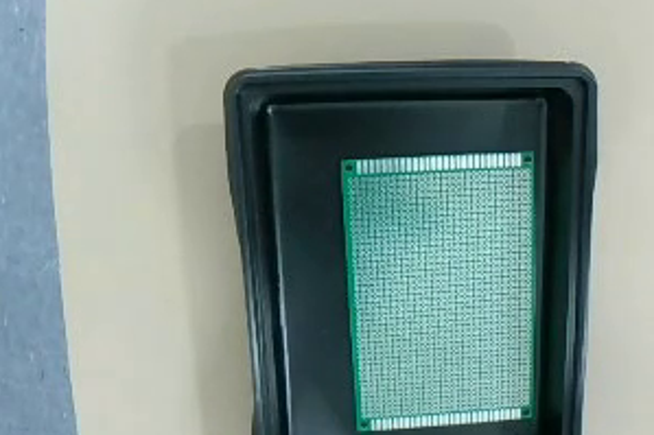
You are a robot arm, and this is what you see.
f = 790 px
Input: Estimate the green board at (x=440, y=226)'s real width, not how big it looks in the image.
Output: 0.079 m.
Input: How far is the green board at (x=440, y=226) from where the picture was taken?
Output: 0.321 m.
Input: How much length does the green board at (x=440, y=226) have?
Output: 0.119 m.
